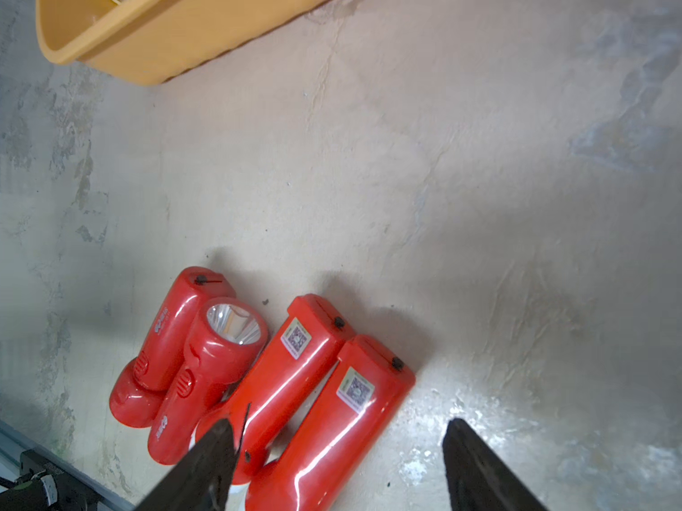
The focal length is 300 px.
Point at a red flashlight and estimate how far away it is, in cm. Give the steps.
Position in the image: (145, 379)
Edge pixels: (118, 421), (215, 272)
Span in pixels = sqrt((215 - 118)**2 + (421 - 272)**2) = 178 px
Physical span ~ 12.5 cm
Distance from the camera = focal length * physical span / span in pixels = 300 * 12.5 / 178 = 21.1 cm
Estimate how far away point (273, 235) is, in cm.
21.1
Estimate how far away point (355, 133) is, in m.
0.180
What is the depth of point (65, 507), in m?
0.350
